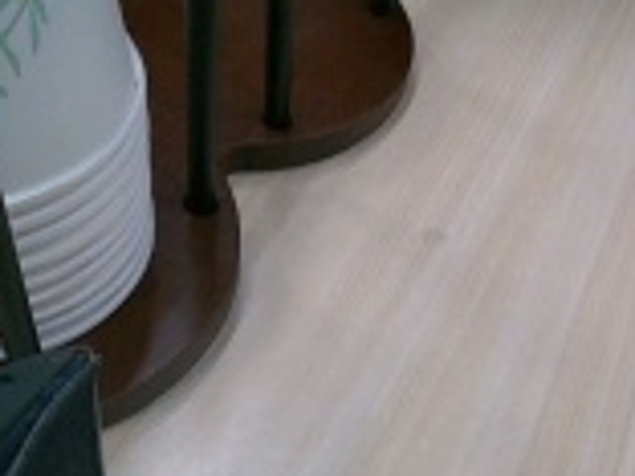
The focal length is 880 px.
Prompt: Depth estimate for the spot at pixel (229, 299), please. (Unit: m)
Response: Estimated at 0.21 m.

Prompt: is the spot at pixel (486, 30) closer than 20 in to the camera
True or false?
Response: true

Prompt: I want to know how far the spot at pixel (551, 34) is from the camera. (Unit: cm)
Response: The camera is 31 cm from the spot at pixel (551, 34).

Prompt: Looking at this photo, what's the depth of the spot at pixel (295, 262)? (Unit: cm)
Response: That's 23 cm.

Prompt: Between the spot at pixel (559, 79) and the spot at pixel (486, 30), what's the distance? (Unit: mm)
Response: It's about 31 mm.

